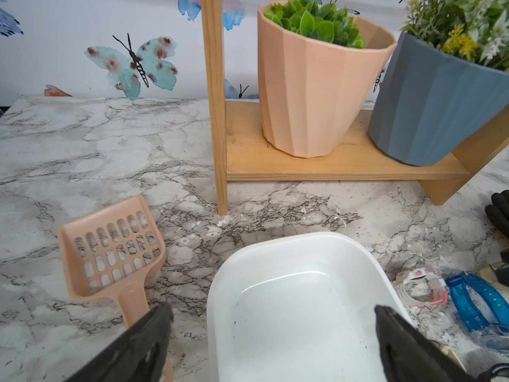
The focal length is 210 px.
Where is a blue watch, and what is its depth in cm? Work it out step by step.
Location: (500, 337)
Endpoints: (465, 325), (505, 301)
Size in the image = sqrt((505 - 465)^2 + (325 - 301)^2) = 47 px
Physical size ≈ 4.8 cm
Depth = focal length * physical size / size in the image = 210 * 4.8 / 47 = 21.4 cm
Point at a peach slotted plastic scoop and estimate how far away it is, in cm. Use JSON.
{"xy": [112, 245], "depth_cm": 24.8}
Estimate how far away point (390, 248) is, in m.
0.299
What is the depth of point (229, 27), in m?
0.410
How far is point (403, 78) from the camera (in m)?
0.240
